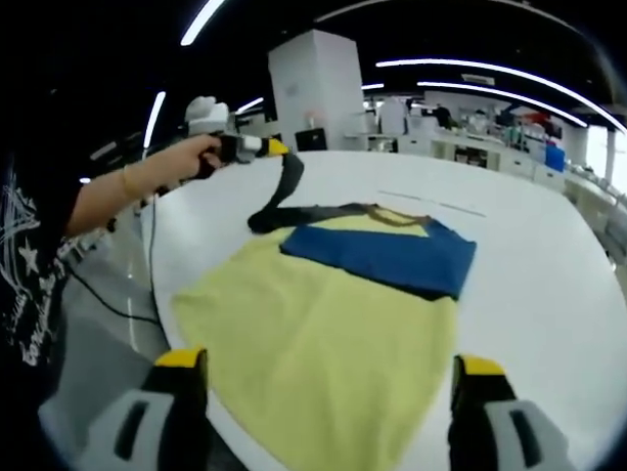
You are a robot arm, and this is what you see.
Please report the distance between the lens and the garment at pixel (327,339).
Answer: ~20.4 cm
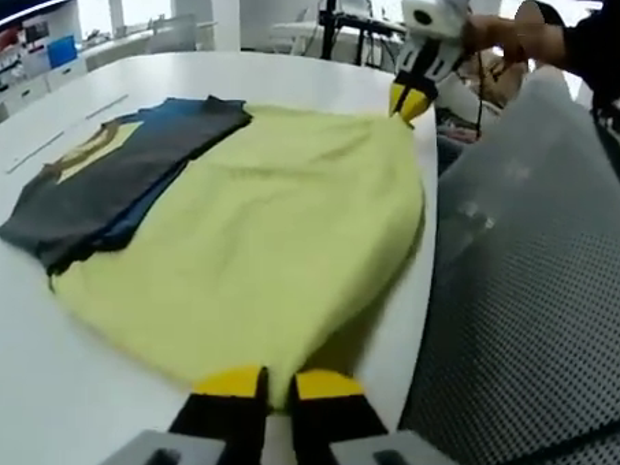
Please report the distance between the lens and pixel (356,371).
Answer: ~14.5 cm
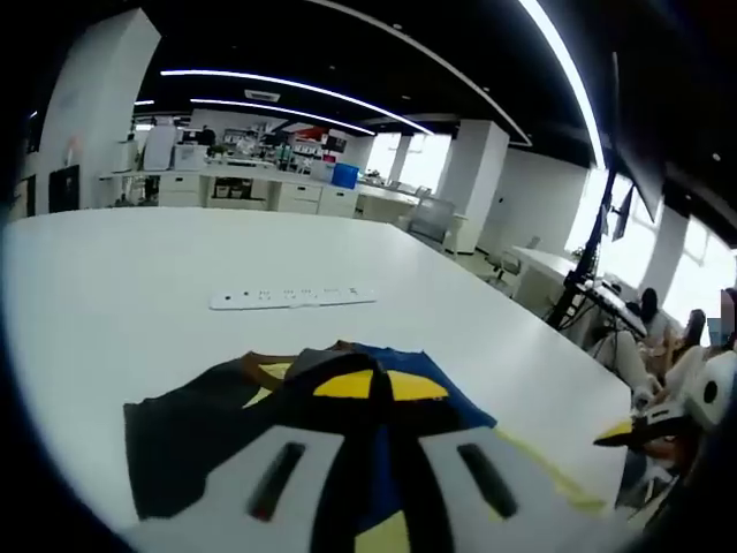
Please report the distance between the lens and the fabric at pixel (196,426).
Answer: ~13.7 cm
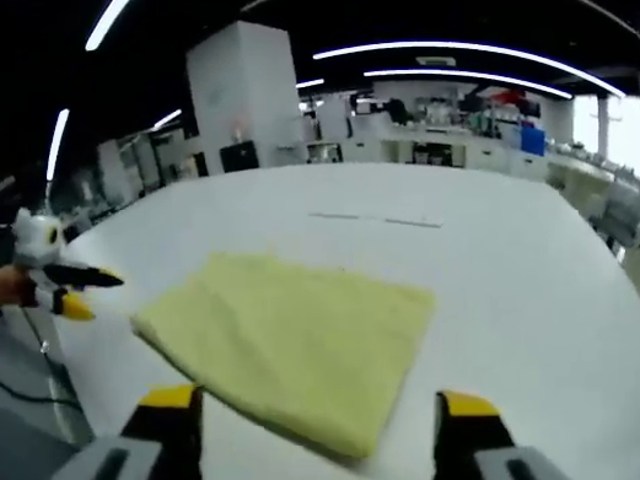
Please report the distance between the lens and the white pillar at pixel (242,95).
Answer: ~271.1 cm
